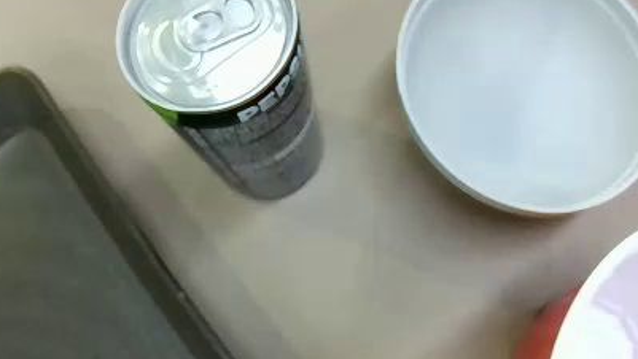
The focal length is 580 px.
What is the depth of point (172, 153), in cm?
26.1
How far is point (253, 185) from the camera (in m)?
0.219
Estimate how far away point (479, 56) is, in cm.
22.7
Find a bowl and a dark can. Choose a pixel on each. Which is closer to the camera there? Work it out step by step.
Bowl: pixel (533, 88), depth ≈ 22.6 cm
Dark can: pixel (209, 43), depth ≈ 14.4 cm
Compare the depths: 14.4 < 22.6
Closer to the camera: dark can
